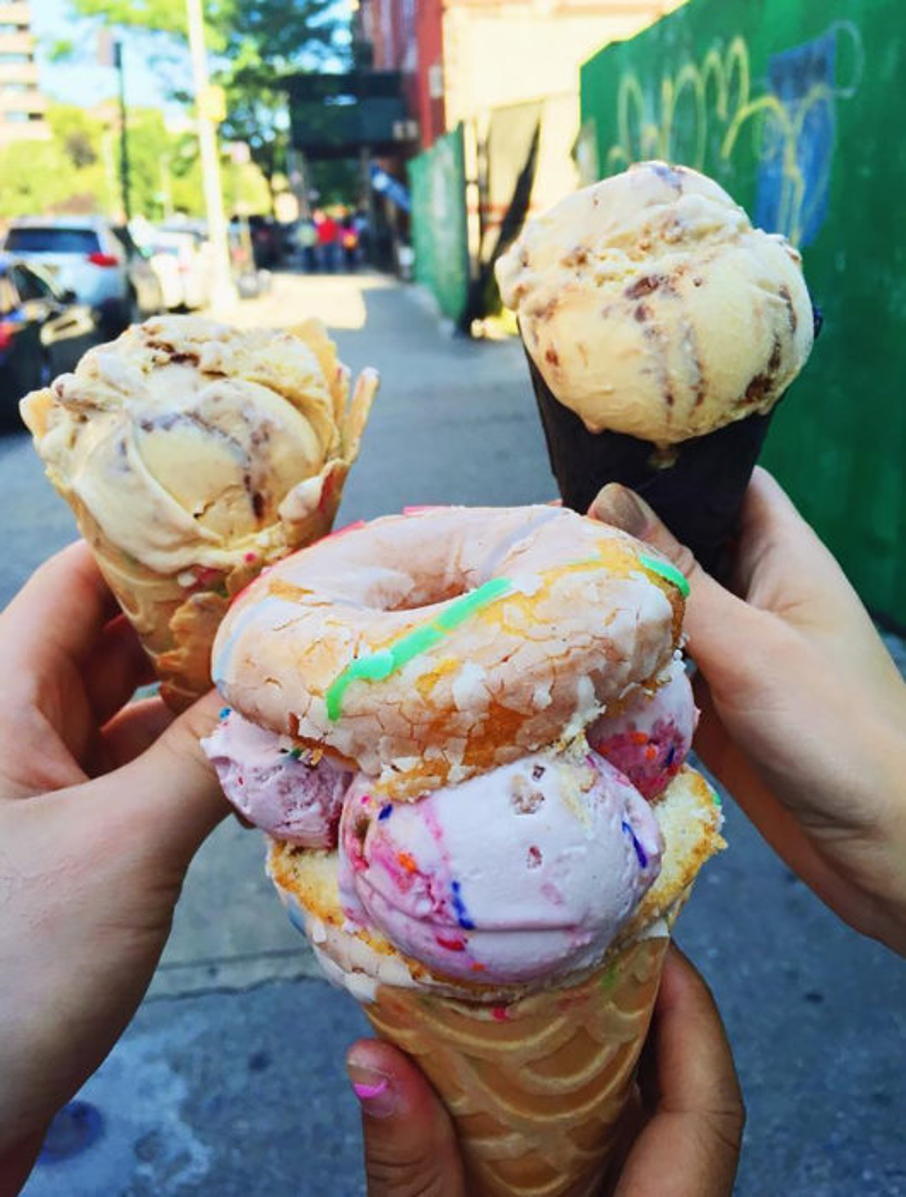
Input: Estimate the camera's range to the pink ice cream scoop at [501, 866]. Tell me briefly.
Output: 27.3 cm from the camera.
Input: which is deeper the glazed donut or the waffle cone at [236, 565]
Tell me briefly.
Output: The waffle cone is more distant.
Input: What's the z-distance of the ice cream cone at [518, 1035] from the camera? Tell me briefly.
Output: Estimated at 30.9 cm.
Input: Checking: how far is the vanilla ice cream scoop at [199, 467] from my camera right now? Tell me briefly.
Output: Maybe 34.4 cm.
